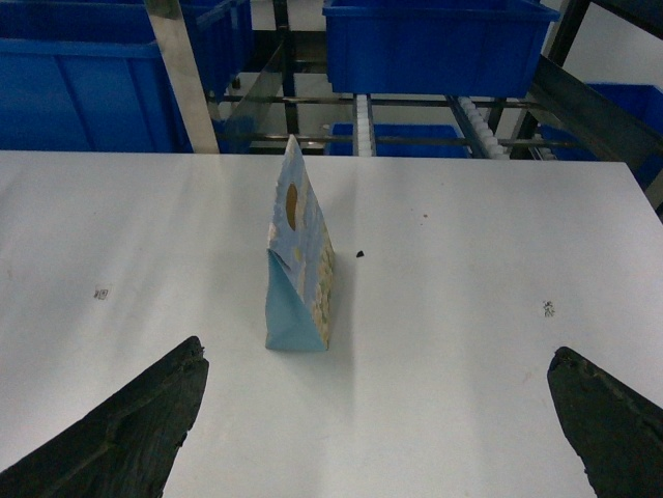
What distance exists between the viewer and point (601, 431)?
82mm

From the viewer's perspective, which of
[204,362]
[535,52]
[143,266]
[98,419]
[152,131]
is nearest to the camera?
[98,419]

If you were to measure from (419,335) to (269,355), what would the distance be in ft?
0.46

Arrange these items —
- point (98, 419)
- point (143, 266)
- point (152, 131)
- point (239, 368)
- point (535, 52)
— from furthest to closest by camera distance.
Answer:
point (535, 52), point (152, 131), point (143, 266), point (239, 368), point (98, 419)

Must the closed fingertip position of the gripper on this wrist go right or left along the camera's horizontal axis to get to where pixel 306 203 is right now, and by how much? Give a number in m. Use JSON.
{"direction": "left", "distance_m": 0.039}

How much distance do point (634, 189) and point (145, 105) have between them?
66.9 centimetres

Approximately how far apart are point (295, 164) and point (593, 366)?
0.28 metres

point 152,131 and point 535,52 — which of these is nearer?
point 152,131

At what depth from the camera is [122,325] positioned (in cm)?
40.2

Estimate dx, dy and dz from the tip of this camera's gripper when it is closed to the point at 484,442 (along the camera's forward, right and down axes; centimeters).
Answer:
(23.1, 10.5, 12.5)

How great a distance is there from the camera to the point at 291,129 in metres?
1.26

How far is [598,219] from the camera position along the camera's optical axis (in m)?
0.49

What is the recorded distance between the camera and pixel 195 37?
47.0 centimetres

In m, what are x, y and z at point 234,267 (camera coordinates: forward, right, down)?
(0.446, -0.115, 0.010)

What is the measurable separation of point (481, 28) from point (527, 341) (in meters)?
0.69

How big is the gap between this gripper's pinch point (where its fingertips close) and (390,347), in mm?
292

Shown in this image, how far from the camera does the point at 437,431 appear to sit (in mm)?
337

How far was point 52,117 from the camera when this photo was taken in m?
0.61

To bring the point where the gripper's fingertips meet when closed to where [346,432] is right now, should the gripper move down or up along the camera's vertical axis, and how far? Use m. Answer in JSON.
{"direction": "down", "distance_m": 0.118}

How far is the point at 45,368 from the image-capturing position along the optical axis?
37.3 cm

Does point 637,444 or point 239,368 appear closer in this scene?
point 637,444

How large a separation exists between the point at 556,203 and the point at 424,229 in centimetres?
17.4

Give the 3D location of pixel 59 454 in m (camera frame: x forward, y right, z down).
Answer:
(0.063, -0.043, 0.030)

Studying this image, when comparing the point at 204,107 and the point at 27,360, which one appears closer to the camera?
the point at 27,360

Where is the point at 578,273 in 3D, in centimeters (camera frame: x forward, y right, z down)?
(44.0, 25.1, 1.6)

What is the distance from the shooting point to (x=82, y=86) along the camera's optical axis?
57.6 centimetres

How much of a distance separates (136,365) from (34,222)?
10.00 inches
